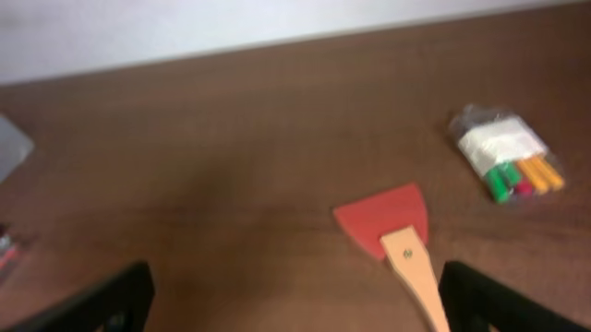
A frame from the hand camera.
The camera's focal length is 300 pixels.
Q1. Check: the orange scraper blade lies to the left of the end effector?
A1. No.

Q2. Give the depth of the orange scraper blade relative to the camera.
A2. 0.316 m.

